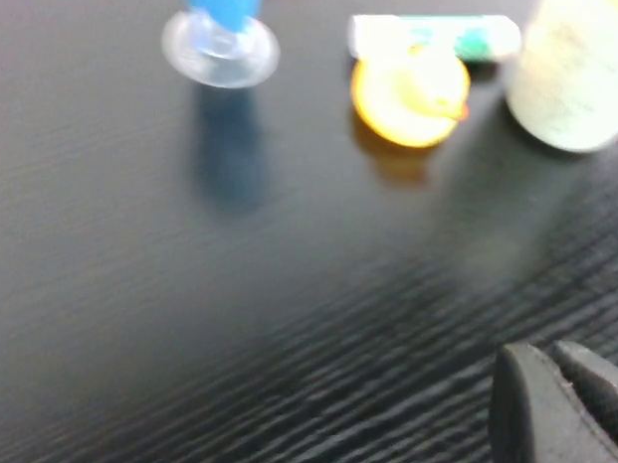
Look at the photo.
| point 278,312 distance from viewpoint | 9.5 in |
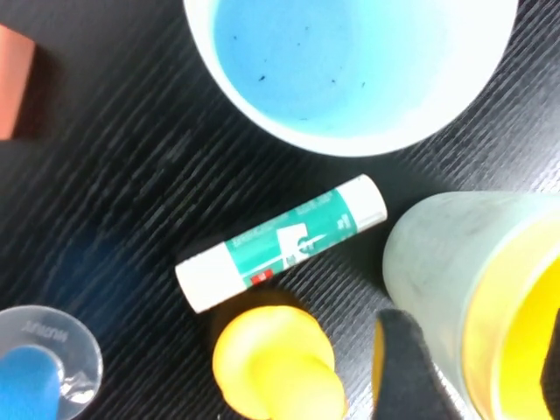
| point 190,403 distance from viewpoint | 8.9 in |
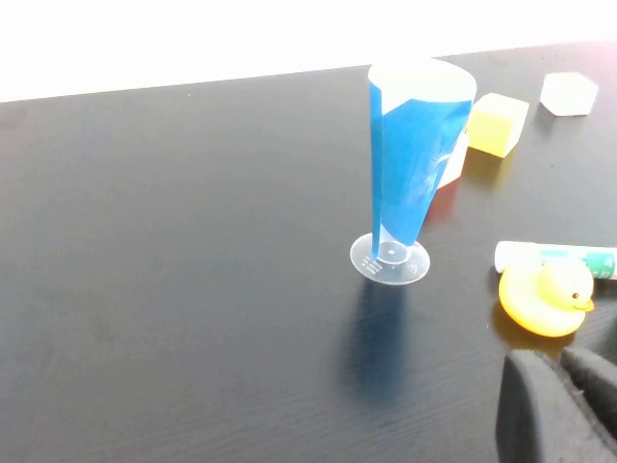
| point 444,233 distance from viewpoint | 17.1 in |
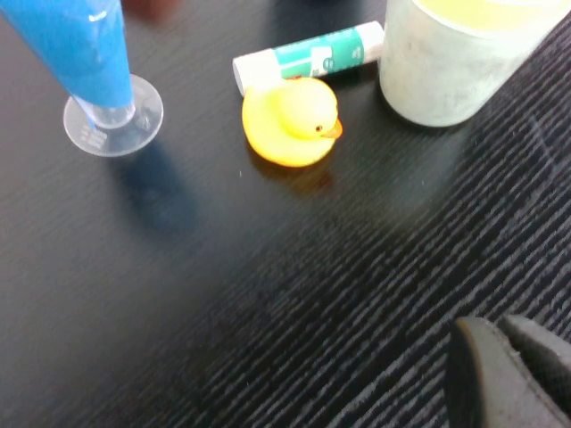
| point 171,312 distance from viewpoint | 9.7 in |
